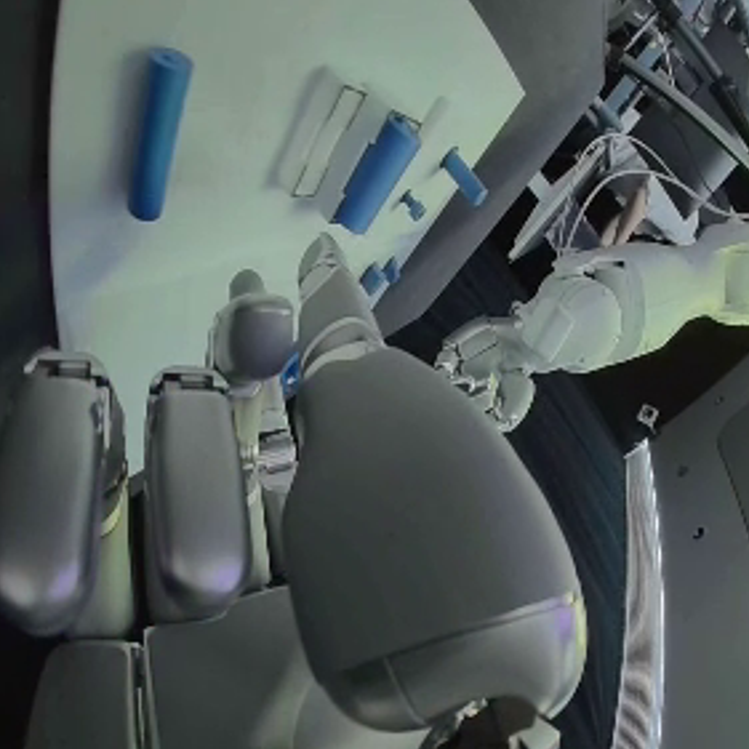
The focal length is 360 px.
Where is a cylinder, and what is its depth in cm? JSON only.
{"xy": [379, 169], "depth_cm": 18.2}
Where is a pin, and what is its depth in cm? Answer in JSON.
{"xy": [158, 134], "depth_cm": 9.8}
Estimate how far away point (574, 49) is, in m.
0.297
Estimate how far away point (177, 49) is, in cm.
9.4
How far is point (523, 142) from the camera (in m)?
0.426
